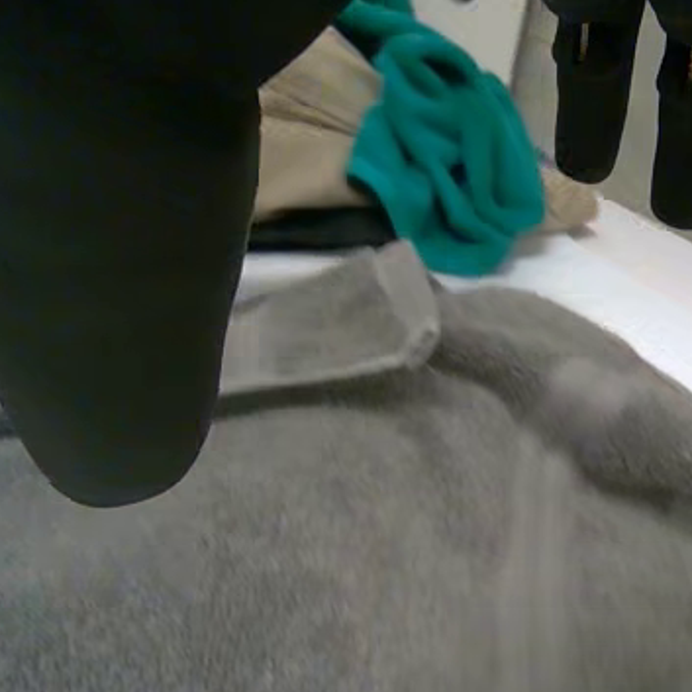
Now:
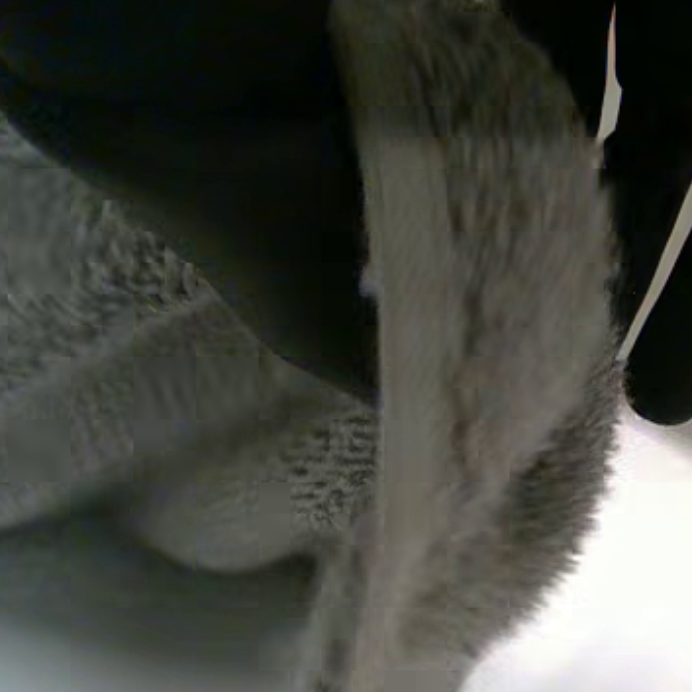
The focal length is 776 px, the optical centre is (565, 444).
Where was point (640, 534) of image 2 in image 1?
out of view
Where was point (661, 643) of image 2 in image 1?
out of view
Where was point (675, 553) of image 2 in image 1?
out of view
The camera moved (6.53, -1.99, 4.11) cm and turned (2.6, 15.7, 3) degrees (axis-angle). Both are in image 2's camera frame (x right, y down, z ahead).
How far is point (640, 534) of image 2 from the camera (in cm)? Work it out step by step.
Match in image 1: out of view, so can't triangulate
Estimated depth ~ 49.7 cm
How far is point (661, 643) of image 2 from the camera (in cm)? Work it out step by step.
Match in image 1: out of view, so can't triangulate
Estimated depth ~ 40.1 cm
